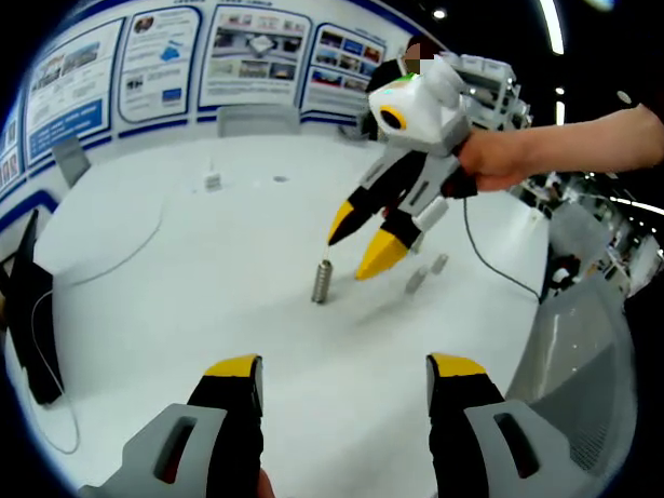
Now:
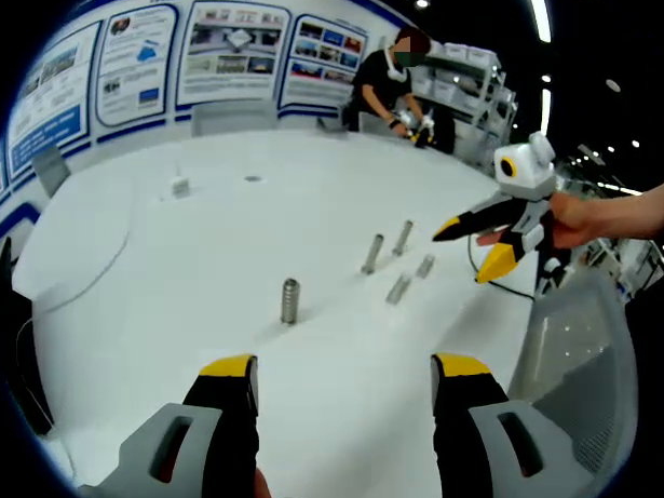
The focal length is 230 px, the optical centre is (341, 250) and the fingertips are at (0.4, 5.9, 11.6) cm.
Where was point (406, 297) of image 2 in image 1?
[421, 289]
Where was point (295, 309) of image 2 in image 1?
[325, 290]
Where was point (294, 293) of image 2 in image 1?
[327, 273]
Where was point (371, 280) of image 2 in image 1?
[391, 272]
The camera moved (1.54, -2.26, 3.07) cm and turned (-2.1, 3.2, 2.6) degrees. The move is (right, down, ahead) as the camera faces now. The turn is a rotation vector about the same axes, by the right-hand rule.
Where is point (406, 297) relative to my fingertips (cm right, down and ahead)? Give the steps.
In image 1: (421, 289)
Lens distortion: small
Without the rotation = (421, 289) rotated by (2.1, -3.2, -2.6) degrees = (408, 276)
Shift in y = 276 - 297 = -21 px
Pixels from centre = 276 - 250 = 26 px
Depth = (focal length * move down - pixels from centre * move ahead) / shift = (230 * (-2.26) - 26 * 3.07) / (-21) = (-519.8 - 79.82) / (-21) = -599.62 / (-21) = 28.6 cm
Right of the camera: about 8.4 cm
Down from the camera: about 6.1 cm
From the fingertips = (right, down, depth) - fingertips = (8.4, 6.1, 28.6) - (0.4, 5.9, 11.6) = (8.0, 0.2, 17.0) cm
Would the fingertips close on that exact spot? no
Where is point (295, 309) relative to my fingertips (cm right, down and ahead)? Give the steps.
In image 1: (325, 290)
Lens distortion: too large to triangulate
Depth by eye: about 21.0 cm
Right of the camera: about -4.3 cm
Down from the camera: about 5.6 cm
From the fingertips = (right, down, depth) - fingertips = (-4.3, 5.6, 21.0) - (0.4, 5.9, 11.6) = (-4.7, -0.3, 9.4) cm
Would the fingertips close on that exact spot? no
